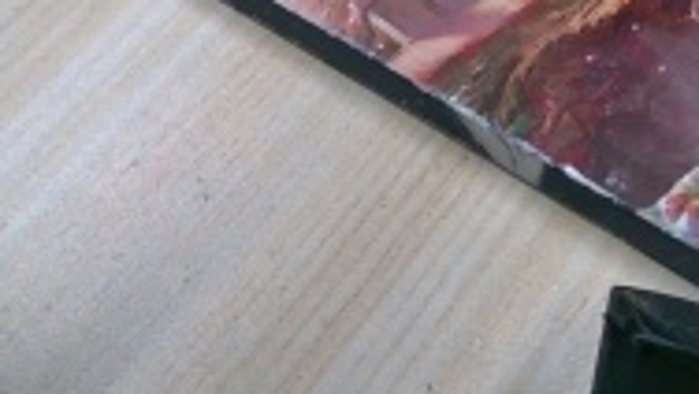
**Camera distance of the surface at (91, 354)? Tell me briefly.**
From the lens, the surface at (91, 354) is about 100 millimeters away.

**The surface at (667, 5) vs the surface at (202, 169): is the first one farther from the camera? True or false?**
true

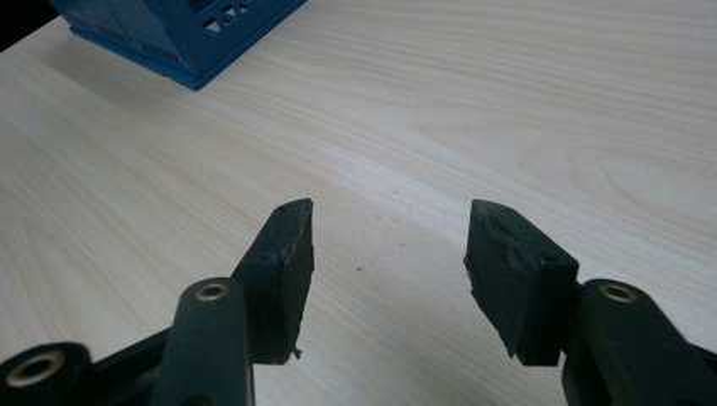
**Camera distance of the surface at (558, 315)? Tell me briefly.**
From the lens, the surface at (558, 315) is about 70 millimeters away.

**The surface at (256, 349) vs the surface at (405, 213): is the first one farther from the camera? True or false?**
false

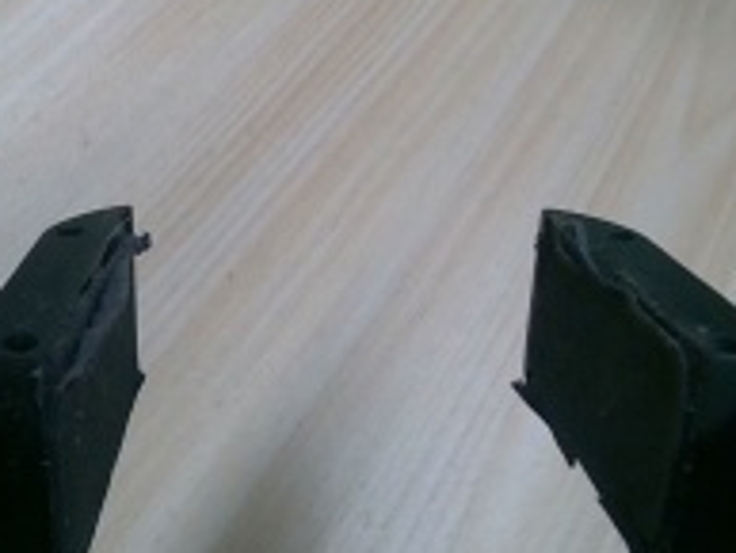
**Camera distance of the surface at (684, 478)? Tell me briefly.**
From the lens, the surface at (684, 478) is about 79 millimeters away.

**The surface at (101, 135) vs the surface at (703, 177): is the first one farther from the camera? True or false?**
false

